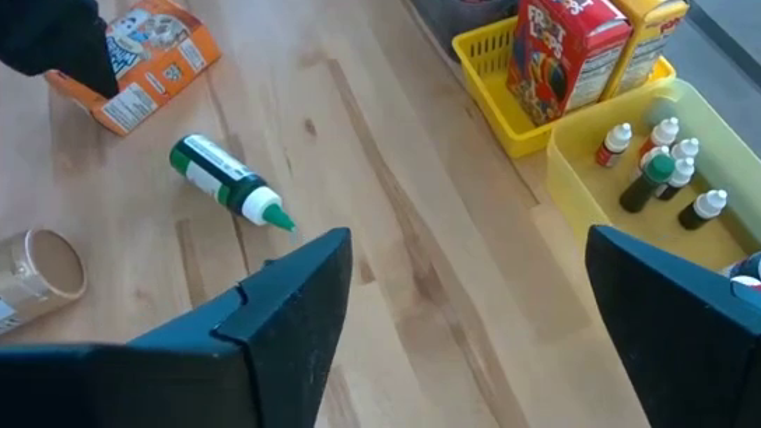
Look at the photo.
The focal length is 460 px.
> How should the orange cereal box located at (161, 44) be displaced, using the camera's left/right, up/down and forward/back directions, so that it sits where the yellow tray located at (484, 45) is? [inches] Roughly is fine.
11 right, 0 down and 0 back
> Toward which side of the frame must the green-capped bottle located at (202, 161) be moved to get to the yellow tray located at (484, 45)? Say left or right.
right
> Image-space vertical direction needed to move the green-capped bottle onto the yellow tray located at (484, 45): up or down?
up
